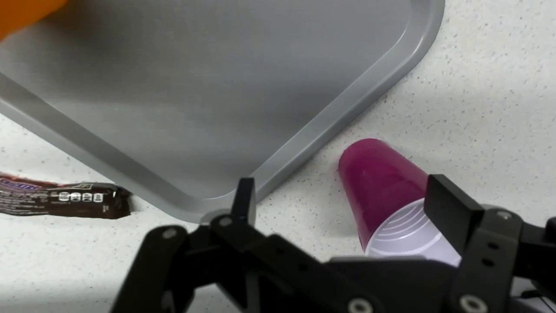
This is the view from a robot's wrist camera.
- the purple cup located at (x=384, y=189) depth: 9 inches
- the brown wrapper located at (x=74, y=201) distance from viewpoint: 11 inches
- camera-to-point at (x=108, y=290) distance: 14 inches
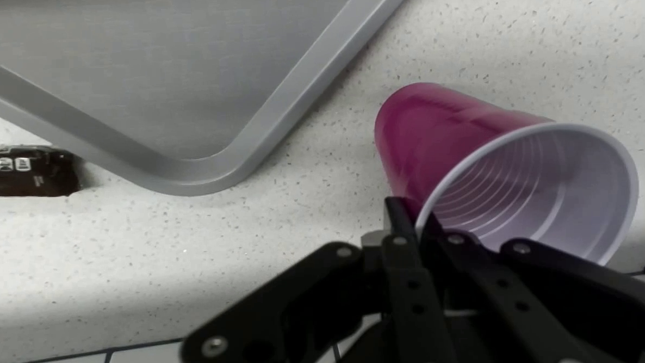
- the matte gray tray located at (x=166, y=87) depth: 10 inches
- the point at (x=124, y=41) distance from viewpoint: 9 inches
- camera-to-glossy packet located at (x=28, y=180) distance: 10 inches
